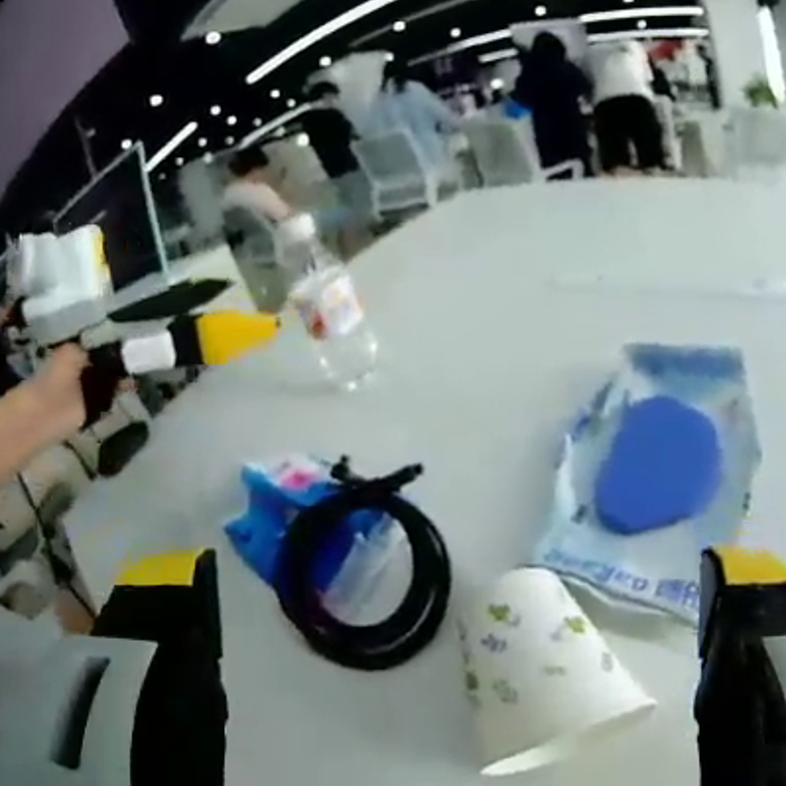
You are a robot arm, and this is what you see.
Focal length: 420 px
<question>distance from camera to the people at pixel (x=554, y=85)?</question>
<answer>2.066 metres</answer>
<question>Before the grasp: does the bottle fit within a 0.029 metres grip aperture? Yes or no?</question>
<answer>No</answer>
